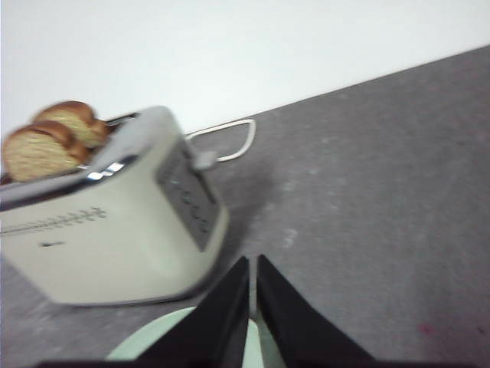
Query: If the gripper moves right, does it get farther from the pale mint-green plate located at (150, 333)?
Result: Yep.
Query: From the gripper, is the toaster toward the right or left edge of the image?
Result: Left.
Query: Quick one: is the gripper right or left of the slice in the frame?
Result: Right.
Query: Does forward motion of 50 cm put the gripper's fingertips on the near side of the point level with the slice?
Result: Nope.
